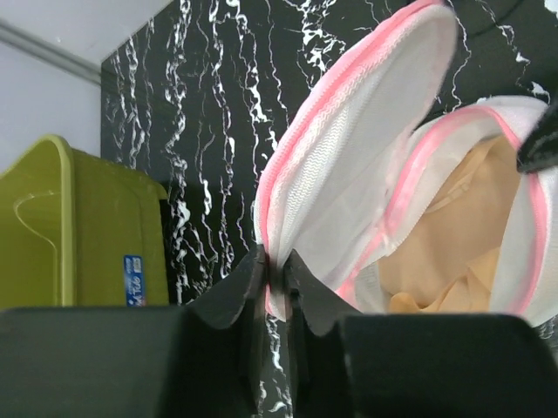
Input: Please say distance from gripper finger tip until the peach-orange bra at (462, 236). Give it in centimeters. Tell me briefly.
Output: About 20.2 cm from the peach-orange bra at (462, 236).
